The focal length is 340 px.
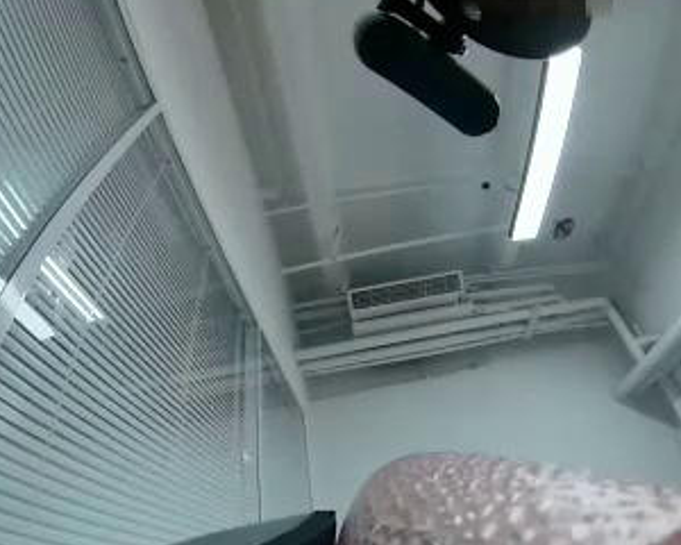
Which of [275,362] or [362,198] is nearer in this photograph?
[275,362]

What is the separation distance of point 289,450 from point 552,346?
2.665m

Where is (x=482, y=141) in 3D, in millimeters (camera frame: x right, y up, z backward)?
(1025, 995, -2432)

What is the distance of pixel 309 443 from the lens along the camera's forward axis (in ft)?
8.296

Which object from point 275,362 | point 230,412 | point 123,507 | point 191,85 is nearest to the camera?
point 123,507

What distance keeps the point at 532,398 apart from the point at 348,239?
2093 mm

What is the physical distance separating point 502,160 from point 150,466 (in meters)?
2.841

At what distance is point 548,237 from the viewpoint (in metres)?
2.913

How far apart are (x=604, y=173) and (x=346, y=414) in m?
3.065

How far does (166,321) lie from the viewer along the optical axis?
87.2 centimetres

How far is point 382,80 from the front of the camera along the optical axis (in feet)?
6.996

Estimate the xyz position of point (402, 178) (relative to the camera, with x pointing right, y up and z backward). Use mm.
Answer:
(458, 713, -2570)

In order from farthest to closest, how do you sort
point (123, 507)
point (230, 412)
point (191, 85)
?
point (191, 85) → point (230, 412) → point (123, 507)

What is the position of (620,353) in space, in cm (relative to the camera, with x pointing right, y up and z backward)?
(281.2, -68.1, -276.7)

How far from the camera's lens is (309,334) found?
3066 mm

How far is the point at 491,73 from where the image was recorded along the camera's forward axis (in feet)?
6.959

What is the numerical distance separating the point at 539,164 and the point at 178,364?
2.056 meters

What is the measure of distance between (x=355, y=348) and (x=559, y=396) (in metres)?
1.871

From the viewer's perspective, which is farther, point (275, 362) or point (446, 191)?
point (446, 191)

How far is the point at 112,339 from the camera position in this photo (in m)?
0.619

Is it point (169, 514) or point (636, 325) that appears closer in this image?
point (169, 514)

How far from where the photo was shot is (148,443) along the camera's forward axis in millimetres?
619

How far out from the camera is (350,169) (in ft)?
8.170
